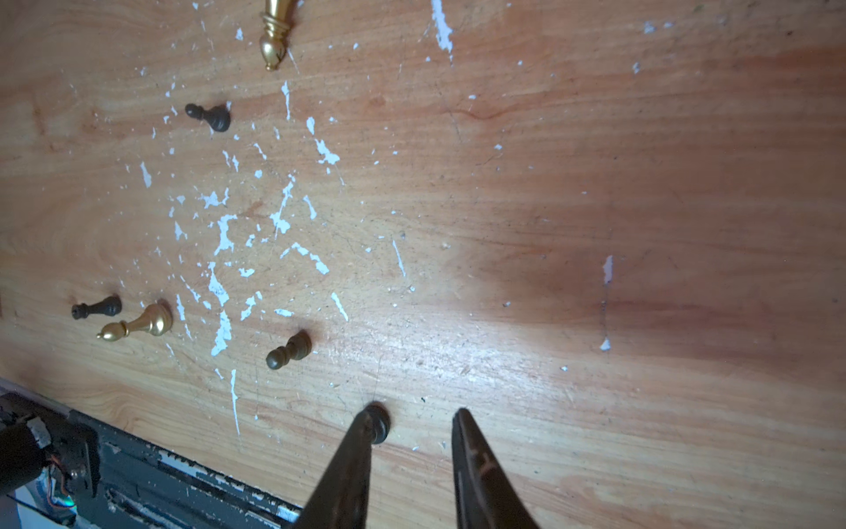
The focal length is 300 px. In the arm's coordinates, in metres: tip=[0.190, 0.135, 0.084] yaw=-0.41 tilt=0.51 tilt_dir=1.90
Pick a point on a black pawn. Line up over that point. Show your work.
Black pawn: at (380, 425)
Going straight down, the gripper lands at: (463, 343)
Offset right in the image ~ -0.049 m
Offset up in the image ~ -0.054 m
Image right, in the arm's axes = (cos(yaw), sin(yaw)) = (cos(-0.41), sin(-0.41)) = (0.917, -0.399)
Image up, in the arm's axes = (-sin(yaw), cos(yaw)) = (0.399, 0.917)
Move = offset right * image right + offset up * image up = -0.049 * (0.917, -0.399) + (-0.054) * (0.399, 0.917) = (-0.066, -0.030) m
Target = tip + move = (0.190, 0.135) + (-0.066, -0.030) = (0.124, 0.105) m
Distance to move = sqrt((-0.066)**2 + (-0.030)**2) = 0.072 m
Already lined up (within 0.02 m)? 0.072 >= 0.02, so no
